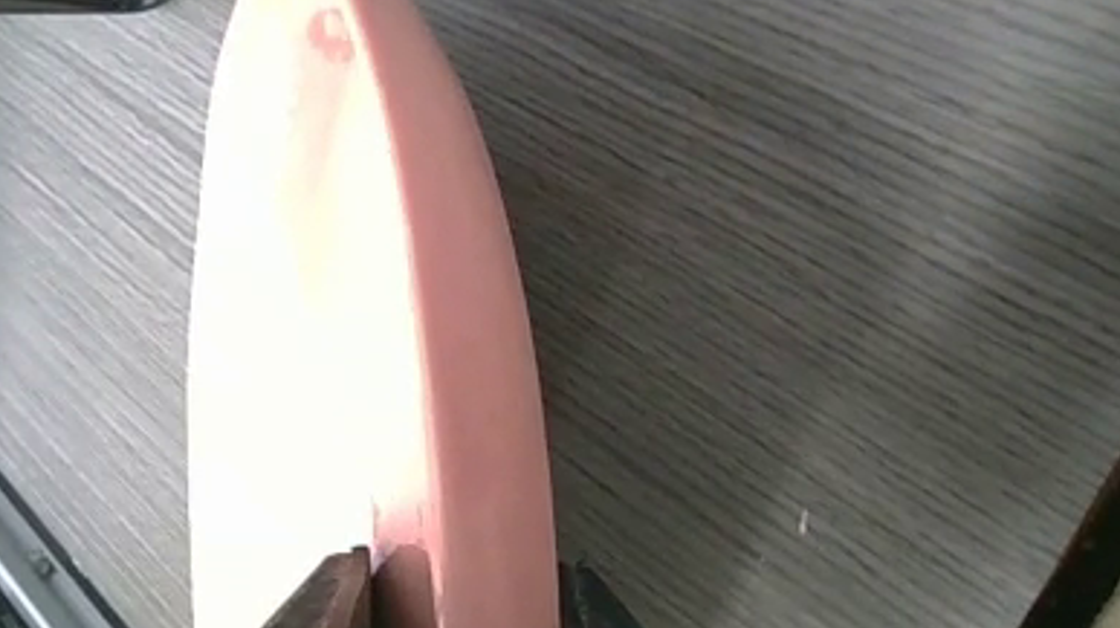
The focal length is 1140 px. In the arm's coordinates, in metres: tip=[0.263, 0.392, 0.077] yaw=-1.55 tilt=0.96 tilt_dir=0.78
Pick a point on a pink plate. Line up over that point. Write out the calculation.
Pink plate: at (403, 296)
Spot straight below the gripper: (727, 502)
Offset right in the image ≈ 0.015 m, after correcting for the viewing angle (in raw pixels, the point is left of the landing spot)
Offset up in the image ≈ 0.041 m
Image right, in the arm's axes = (cos(yaw), sin(yaw)) = (cos(-1.55), sin(-1.55)) = (0.021, -1.000)
Image up, in the arm's axes = (-sin(yaw), cos(yaw)) = (1.000, 0.021)
Move = offset right · image right + offset up · image up = 0.015 · (0.021, -1.000) + 0.041 · (1.000, 0.021) = (0.041, -0.014) m
New position = tip + move = (0.263, 0.392) + (0.041, -0.014) = (0.304, 0.378) m
Distance to move = √(0.041² + (-0.014)²) = 0.043 m
Lined up already (within 0.02 m)? 0.043 ≥ 0.02, so no
